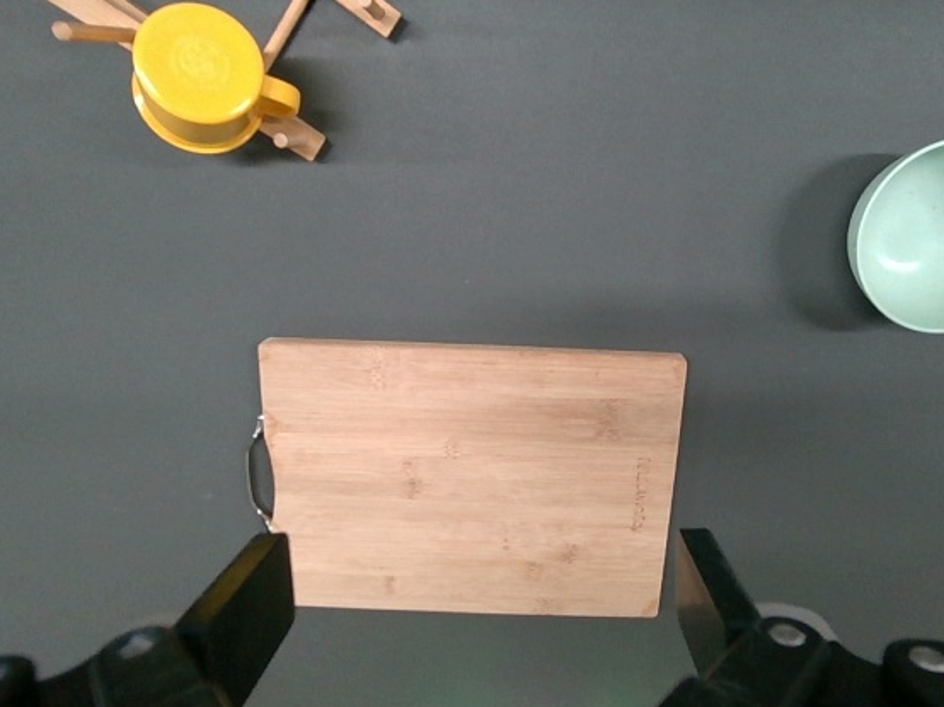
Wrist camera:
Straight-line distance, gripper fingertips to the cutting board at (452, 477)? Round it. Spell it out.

thirty-eight centimetres

